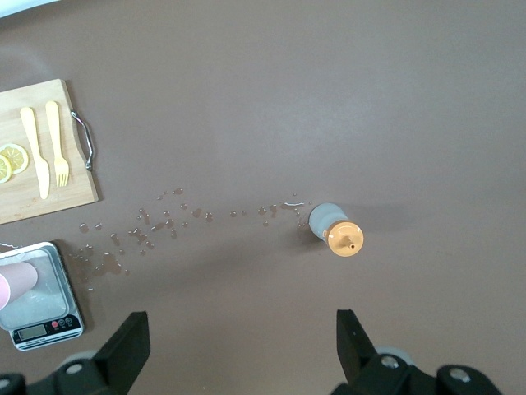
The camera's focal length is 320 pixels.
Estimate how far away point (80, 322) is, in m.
0.636
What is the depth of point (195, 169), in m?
0.622
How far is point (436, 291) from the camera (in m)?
0.644
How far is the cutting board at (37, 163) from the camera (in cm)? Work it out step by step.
Actual size ≈ 24.3 cm
Edges: (19, 88), (49, 213)
Size in the image = √((49 − 19)² + (213 − 88)²) = 129 px
Distance from the camera = focal length × actual size ÷ size in the image = 320 × 24.3 ÷ 129 = 60.3 cm
